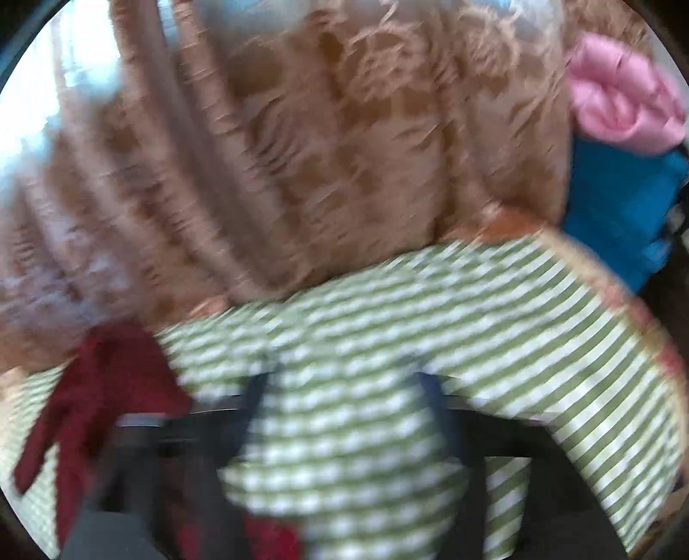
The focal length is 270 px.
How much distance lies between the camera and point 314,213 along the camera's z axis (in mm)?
336

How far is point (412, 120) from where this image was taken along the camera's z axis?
0.259 metres

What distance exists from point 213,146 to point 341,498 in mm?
342

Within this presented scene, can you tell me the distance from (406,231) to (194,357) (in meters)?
0.364

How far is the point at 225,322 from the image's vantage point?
14.36 inches

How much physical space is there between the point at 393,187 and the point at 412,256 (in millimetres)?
125

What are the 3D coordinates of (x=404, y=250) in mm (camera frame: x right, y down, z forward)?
(96, -62, 423)

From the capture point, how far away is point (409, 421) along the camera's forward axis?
0.760 feet

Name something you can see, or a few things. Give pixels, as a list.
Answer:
- red garment [99,388]

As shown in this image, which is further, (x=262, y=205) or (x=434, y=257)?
(x=434, y=257)

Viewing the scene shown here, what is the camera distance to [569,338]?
241 millimetres

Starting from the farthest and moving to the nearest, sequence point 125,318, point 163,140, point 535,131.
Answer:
point 125,318 → point 535,131 → point 163,140

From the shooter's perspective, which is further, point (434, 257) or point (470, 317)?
point (434, 257)

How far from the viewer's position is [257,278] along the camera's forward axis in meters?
0.340

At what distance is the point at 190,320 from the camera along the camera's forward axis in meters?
0.404

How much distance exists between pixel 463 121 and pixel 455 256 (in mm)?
208

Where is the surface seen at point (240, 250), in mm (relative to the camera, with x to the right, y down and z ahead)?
(-129, -45, 306)

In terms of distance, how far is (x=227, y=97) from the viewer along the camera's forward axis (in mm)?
186
